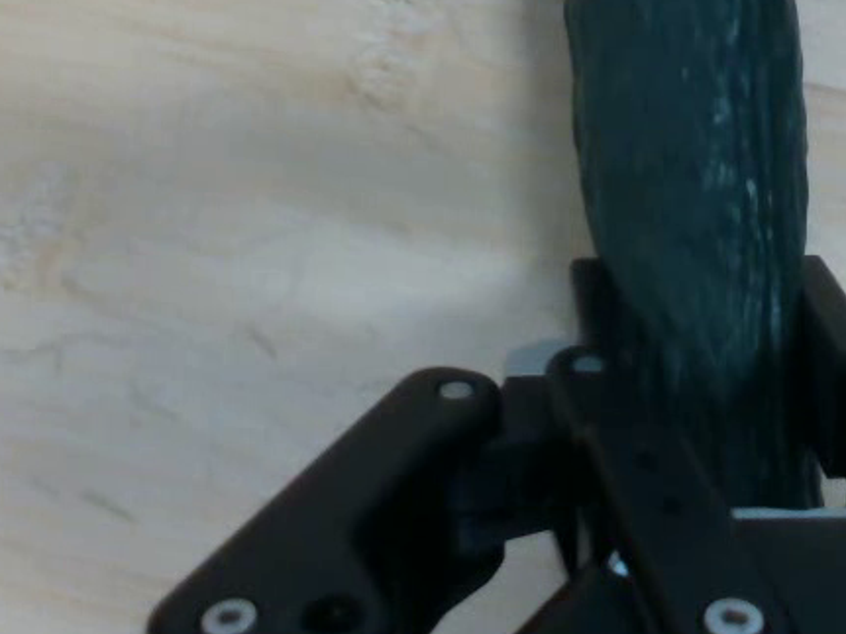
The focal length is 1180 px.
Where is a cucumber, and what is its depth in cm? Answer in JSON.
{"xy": [684, 114], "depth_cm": 18.0}
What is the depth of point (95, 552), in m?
0.205
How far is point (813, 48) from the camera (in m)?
0.223
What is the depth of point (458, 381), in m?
0.149
